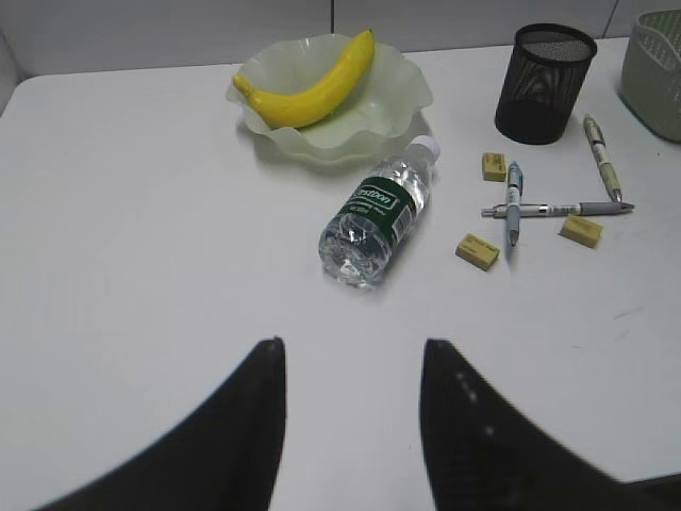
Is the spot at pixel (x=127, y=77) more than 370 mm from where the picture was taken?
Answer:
Yes.
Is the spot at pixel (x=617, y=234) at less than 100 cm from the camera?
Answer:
Yes.
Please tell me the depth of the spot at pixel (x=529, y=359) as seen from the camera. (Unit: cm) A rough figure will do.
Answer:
Approximately 40 cm.
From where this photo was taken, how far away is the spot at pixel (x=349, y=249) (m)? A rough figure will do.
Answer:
Around 0.42 m.
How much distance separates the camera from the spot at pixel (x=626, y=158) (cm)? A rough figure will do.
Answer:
I'd say 57 cm.
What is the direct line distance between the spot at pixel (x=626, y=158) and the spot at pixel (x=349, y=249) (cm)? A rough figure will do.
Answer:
About 35 cm apart.
